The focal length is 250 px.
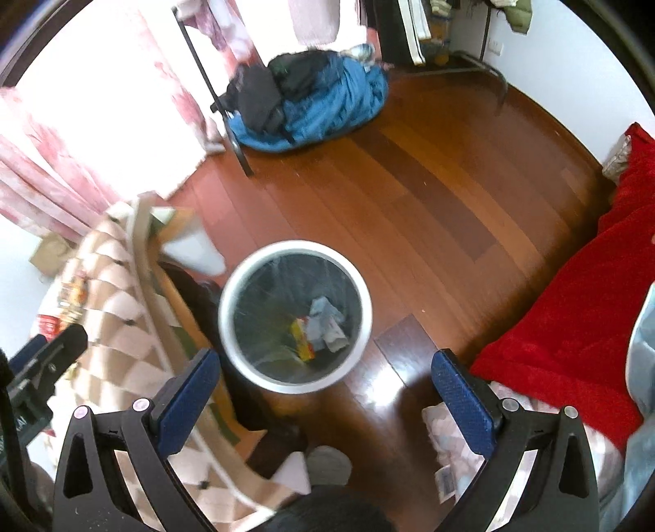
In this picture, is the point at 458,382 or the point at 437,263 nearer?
the point at 458,382

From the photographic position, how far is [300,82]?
23.85 inches

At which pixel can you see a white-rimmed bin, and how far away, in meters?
(229, 294), 0.409 meters

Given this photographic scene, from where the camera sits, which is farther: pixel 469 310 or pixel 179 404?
pixel 469 310

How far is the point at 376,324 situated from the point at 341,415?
0.249m

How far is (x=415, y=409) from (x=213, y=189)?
0.996 m

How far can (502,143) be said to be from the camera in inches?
29.40

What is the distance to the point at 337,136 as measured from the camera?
2.772 ft

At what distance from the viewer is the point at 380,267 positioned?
0.669 metres

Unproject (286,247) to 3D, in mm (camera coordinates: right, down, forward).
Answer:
(-65, -51, 420)

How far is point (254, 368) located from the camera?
37.8 cm

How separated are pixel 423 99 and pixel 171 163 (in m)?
1.132

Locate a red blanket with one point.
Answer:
(573,319)

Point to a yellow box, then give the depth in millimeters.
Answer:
(302, 332), 565 millimeters

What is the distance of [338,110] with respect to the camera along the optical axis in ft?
2.300

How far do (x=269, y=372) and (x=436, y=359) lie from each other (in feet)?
1.157

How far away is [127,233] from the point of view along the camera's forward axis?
37.7 cm

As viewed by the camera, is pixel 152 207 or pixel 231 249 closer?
pixel 152 207

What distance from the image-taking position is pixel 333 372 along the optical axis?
1.151 feet

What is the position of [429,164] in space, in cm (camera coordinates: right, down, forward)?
(35.5, -38.9, 75.3)
